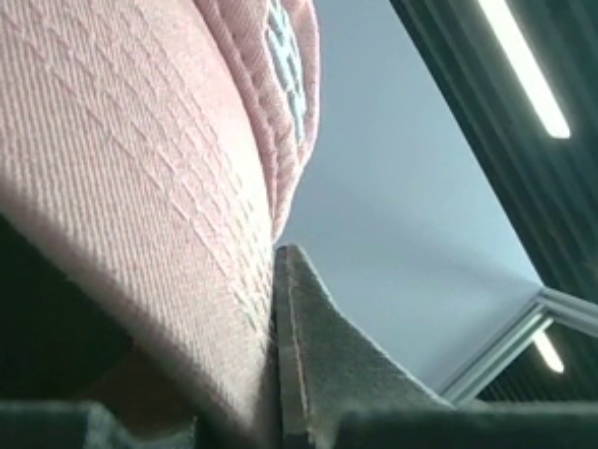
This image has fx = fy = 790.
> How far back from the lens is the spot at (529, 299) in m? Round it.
1.19 metres.
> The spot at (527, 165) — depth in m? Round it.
3.49 metres.
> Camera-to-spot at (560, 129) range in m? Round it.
3.17 metres.
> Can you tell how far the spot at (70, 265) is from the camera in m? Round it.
0.08 metres.
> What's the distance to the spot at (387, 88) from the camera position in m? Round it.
0.99 metres.
